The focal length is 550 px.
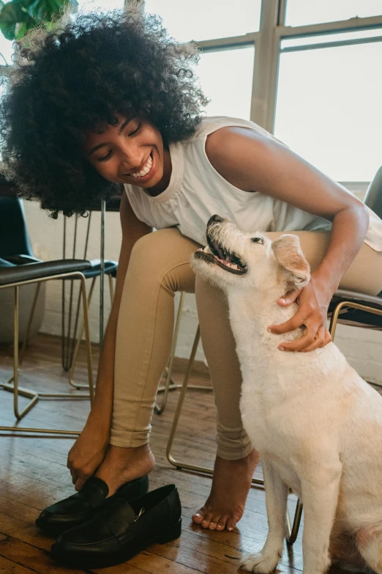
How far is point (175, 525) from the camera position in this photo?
1082 mm

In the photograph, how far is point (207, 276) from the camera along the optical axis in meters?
1.02

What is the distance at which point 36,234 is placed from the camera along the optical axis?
141 inches

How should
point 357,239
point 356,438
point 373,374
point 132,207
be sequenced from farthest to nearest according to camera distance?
point 373,374
point 132,207
point 357,239
point 356,438

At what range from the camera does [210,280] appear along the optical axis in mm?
1063

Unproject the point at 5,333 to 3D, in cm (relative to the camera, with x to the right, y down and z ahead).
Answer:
(-102, 25, 302)

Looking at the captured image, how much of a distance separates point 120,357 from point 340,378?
0.46 metres

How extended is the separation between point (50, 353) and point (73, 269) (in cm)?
167

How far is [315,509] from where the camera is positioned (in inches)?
33.7

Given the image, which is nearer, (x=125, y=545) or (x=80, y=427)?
(x=125, y=545)

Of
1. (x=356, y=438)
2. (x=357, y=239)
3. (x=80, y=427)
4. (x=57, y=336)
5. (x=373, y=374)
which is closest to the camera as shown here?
(x=356, y=438)

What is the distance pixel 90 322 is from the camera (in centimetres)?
340

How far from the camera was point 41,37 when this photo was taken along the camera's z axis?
1277mm

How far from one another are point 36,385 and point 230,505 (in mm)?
1420

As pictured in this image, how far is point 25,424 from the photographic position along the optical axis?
182 cm

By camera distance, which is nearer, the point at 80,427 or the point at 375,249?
the point at 375,249

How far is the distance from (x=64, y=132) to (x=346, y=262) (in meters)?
0.68

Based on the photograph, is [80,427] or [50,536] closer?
[50,536]

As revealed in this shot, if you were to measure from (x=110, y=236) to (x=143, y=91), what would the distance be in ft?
6.68

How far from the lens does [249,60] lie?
289cm

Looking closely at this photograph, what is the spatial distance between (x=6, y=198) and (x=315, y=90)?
1.56 m

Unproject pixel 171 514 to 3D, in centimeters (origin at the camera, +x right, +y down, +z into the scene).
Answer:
(-4, 44, 106)

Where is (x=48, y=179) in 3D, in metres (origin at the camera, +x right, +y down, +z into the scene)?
(-0.35, -0.26, 1.35)
